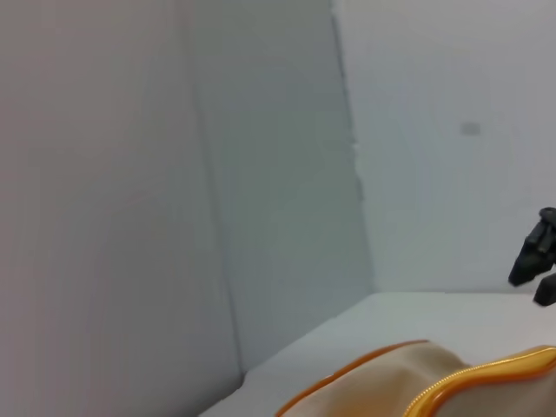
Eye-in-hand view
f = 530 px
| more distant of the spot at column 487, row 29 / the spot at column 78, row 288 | spot at column 487, row 29 |
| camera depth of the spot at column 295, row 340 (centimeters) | 73.7 |
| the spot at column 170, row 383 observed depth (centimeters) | 54.0 |
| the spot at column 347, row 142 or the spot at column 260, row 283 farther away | spot at column 347, row 142 |
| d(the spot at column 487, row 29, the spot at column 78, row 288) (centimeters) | 70.2 |
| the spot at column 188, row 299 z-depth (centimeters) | 57.2 |
